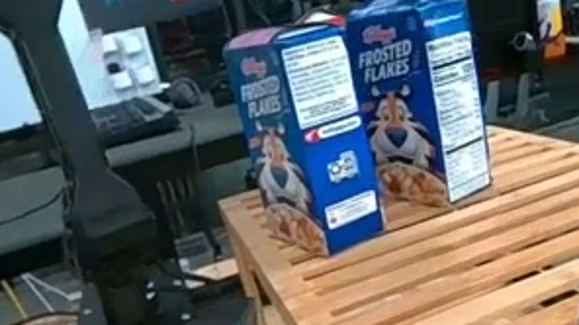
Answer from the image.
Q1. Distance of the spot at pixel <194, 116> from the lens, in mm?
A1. The depth is 1307 mm.

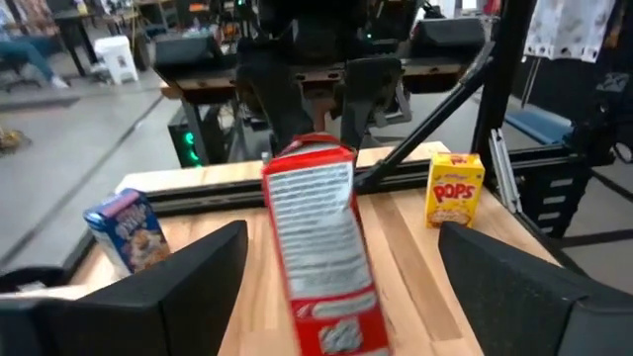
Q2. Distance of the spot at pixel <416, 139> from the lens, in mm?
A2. The depth is 603 mm.

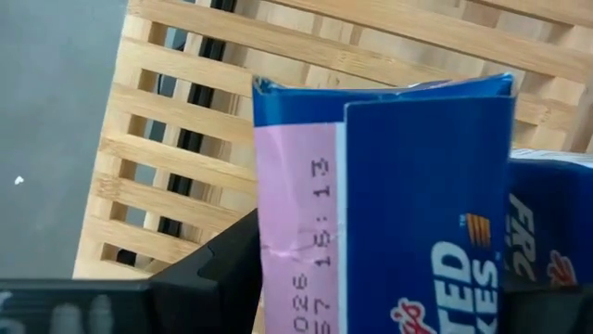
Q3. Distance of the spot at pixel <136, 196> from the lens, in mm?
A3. The depth is 177 mm.

